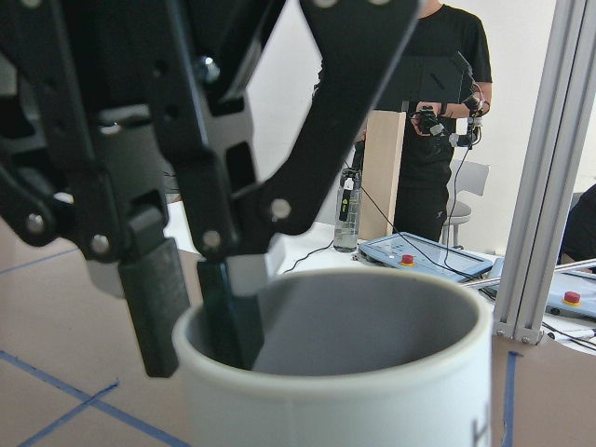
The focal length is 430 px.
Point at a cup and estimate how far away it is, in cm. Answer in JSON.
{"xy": [373, 358], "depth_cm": 15.5}
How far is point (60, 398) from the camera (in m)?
0.456
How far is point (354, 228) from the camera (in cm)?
118.1
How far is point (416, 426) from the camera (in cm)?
9.4
